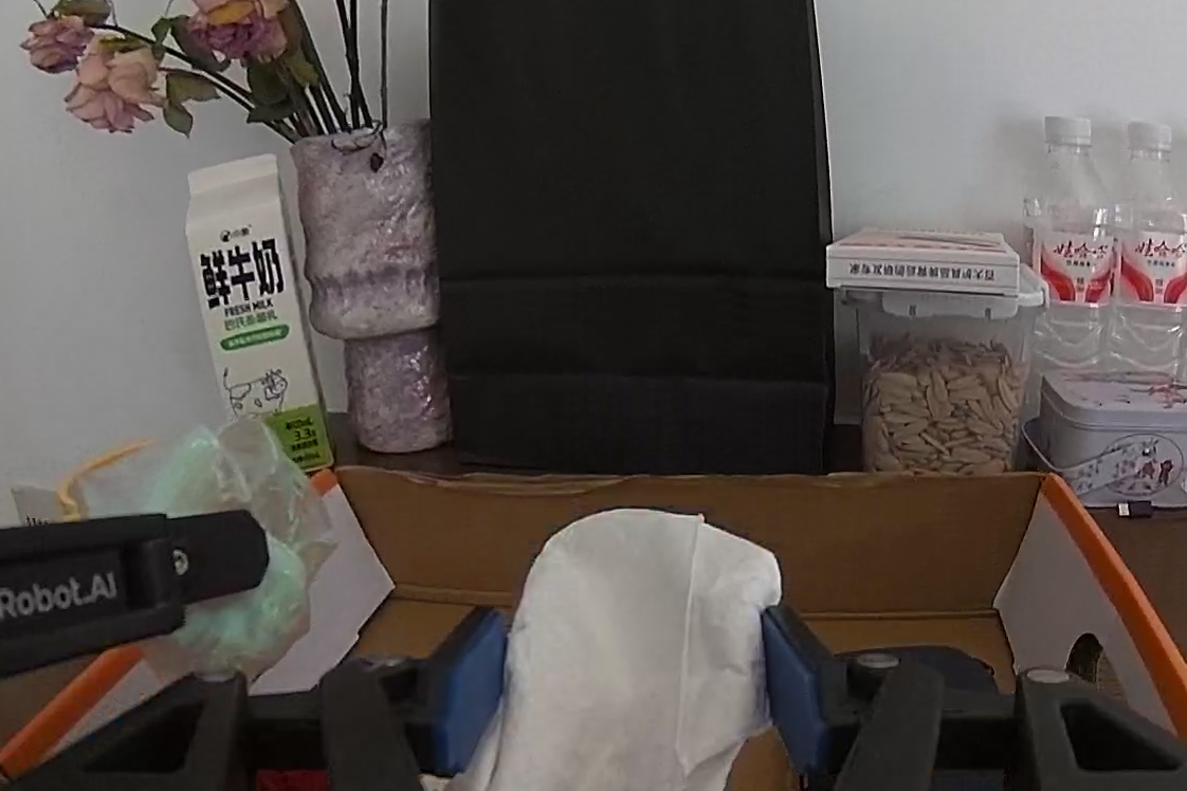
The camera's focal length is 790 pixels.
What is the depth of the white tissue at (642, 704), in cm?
12.6
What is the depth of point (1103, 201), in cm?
43.8
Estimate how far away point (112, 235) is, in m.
0.738
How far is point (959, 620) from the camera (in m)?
0.323
